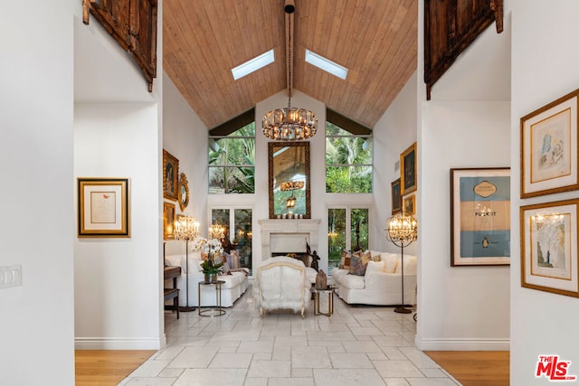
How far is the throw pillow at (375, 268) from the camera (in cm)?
739.8
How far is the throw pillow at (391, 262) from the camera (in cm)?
757.0
